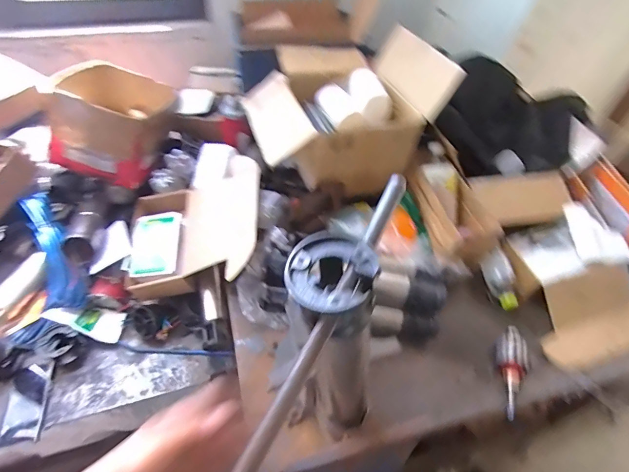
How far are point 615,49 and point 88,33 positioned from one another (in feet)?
6.216

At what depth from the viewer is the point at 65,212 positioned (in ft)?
3.357

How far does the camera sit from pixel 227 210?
88.3 centimetres

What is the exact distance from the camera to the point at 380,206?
33.8cm

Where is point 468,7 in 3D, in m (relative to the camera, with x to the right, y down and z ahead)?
(0.566, -0.843, 1.393)

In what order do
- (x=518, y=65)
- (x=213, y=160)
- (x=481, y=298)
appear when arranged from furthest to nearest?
(x=518, y=65)
(x=213, y=160)
(x=481, y=298)

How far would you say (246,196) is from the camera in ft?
2.851

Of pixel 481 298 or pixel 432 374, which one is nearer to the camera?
pixel 432 374

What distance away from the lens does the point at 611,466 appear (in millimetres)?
1469

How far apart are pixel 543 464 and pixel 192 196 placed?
179.1 centimetres

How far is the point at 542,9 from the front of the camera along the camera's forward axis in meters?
1.240

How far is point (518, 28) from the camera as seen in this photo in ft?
4.252

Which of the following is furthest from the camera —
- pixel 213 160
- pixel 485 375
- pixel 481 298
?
pixel 213 160

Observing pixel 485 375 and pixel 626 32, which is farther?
pixel 626 32

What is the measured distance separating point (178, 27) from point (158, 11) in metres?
0.100

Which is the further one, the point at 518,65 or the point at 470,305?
the point at 518,65

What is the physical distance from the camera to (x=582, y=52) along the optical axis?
1.416 m

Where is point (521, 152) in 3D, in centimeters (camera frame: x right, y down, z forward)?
(56.8, -22.8, 103.9)

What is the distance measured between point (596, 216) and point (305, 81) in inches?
32.24

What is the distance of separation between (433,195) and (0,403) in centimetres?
102.7

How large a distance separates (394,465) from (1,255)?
3.310ft

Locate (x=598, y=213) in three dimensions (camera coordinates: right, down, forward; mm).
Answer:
(721, -56, 962)

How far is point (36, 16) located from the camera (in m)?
1.270
